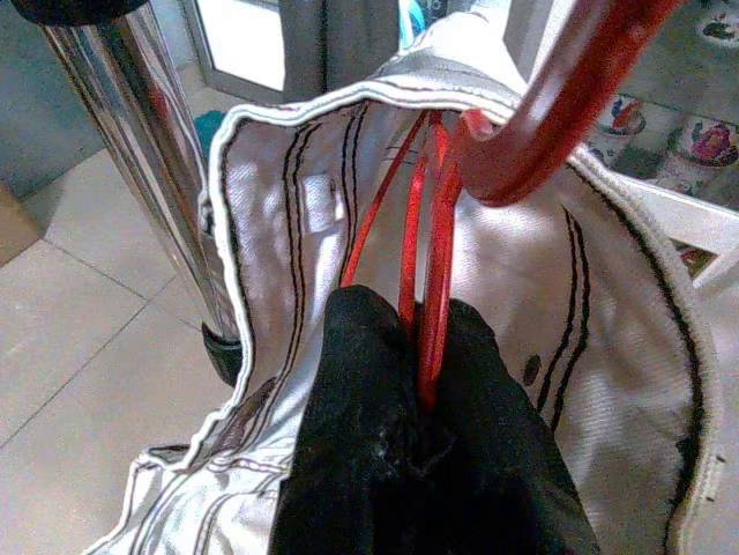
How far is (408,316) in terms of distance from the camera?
80mm

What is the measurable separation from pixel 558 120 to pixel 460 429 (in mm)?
39

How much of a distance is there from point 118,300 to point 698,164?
1030mm

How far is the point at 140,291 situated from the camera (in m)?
0.975

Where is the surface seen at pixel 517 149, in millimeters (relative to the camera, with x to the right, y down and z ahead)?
(18, -15, 56)

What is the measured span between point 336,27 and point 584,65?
0.919 metres

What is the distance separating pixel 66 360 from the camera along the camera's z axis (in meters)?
0.910

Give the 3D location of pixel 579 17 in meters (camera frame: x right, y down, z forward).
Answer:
(0.021, -0.025, 0.045)

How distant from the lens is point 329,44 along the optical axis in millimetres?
884

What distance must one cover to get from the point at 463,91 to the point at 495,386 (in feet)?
0.147

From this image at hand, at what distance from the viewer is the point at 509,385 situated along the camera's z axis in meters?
0.066

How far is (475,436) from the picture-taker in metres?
0.059

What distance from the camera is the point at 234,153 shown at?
0.090 meters

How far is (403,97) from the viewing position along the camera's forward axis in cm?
8.2

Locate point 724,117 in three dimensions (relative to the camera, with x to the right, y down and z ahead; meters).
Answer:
(0.421, -0.183, 0.549)

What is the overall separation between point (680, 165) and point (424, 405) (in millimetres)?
694

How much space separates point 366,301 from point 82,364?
101.2 centimetres

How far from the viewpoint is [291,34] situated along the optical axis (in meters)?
0.888
